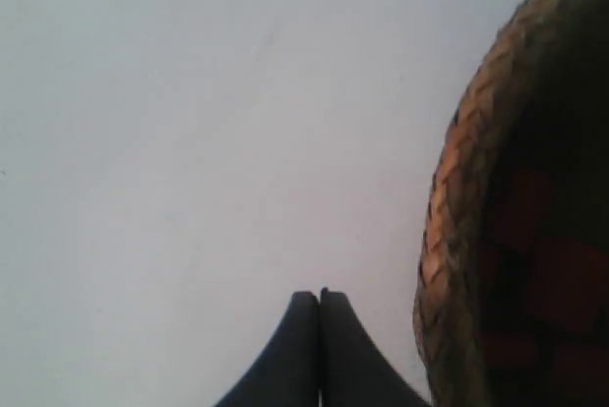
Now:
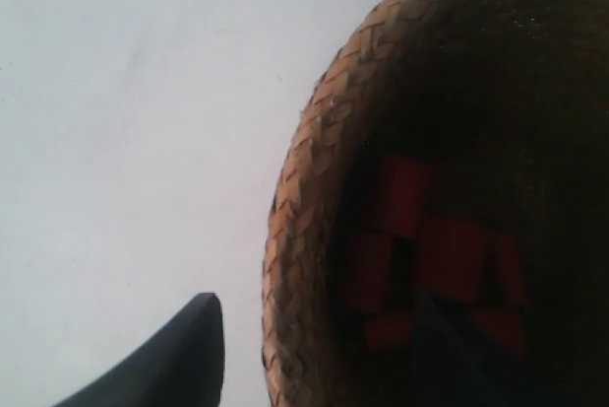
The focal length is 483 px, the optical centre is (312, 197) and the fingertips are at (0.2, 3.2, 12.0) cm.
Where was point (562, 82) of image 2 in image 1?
out of view
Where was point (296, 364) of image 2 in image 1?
[462, 284]
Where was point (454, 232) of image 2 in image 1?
[576, 256]
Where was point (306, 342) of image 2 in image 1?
[471, 268]
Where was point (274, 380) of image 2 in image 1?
[435, 295]
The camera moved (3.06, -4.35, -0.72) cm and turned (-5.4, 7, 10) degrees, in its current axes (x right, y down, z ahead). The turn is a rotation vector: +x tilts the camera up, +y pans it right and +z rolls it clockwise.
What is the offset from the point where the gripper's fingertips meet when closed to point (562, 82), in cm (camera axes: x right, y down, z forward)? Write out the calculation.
In image 1: out of view, so can't triangulate
Depth ~ 27.8 cm
Right of the camera ~ 14.2 cm
Down from the camera ~ -6.6 cm
Offset = (right, down, depth) - fingertips = (14.2, -6.6, 27.8) - (0.2, 3.2, 12.0) = (14.0, -9.8, 15.8) cm
If I closed now, would that point be between the fingertips? no
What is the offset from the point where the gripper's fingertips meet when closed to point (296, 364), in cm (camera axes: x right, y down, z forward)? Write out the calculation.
In image 1: (462, 284)
Lens distortion: small
Corrected for the turn = (462, 284) rotated by (5.4, -7, -10) degrees = (407, 215)
Parallax in y = 215 - 364 = -149 px
Pixels from centre = 215 - 197 = 18 px
Depth = (focal length * move down - pixels from centre * move ahead) / parallax = (483 * (-4.35) - 18 * (-0.72)) / (-149) = (-2101.05 - (-12.96)) / (-149) = -2088.09 / (-149) = 14.0 cm
Right of the camera = (x - centre x) * depth / focal length = (296 - 312) * 14.0 / 483 = -0.5 cm
Down from the camera = (y - centre y) * depth / focal length = (364 - 197) * 14.0 / 483 = 4.8 cm
Offset = (right, down, depth) - fingertips = (-0.5, 4.8, 14.0) - (0.2, 3.2, 12.0) = (-0.7, 1.6, 2.0) cm
If I closed now, would that point be between the fingertips? no
